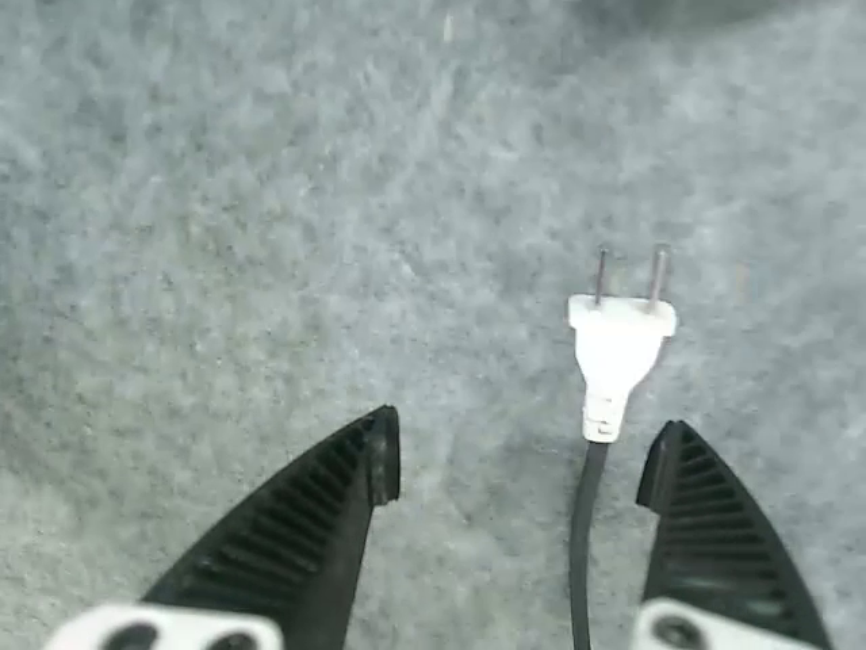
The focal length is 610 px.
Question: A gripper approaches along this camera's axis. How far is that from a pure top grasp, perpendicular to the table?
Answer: 29 deg.

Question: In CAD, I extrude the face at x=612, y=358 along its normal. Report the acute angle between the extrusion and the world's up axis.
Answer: 4 deg.

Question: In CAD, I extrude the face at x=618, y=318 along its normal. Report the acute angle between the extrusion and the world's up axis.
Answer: 18 deg.

